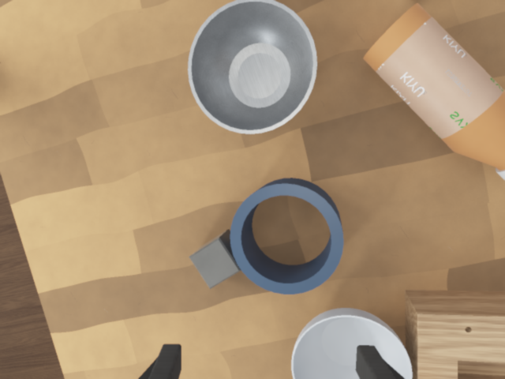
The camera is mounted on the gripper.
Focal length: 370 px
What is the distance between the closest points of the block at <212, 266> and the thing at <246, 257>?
~0.6cm
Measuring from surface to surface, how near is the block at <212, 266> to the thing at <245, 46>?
~9.6cm
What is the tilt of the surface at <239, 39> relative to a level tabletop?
~44 degrees
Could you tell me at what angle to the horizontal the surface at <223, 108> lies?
~58 degrees
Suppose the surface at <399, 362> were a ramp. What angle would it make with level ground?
~67 degrees
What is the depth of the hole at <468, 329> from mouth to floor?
~0.5cm
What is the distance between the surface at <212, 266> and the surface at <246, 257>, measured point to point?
~3.8cm
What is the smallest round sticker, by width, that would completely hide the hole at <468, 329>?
~0.5cm
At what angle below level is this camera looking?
~76 degrees
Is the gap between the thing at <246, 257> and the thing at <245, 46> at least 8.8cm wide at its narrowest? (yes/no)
no
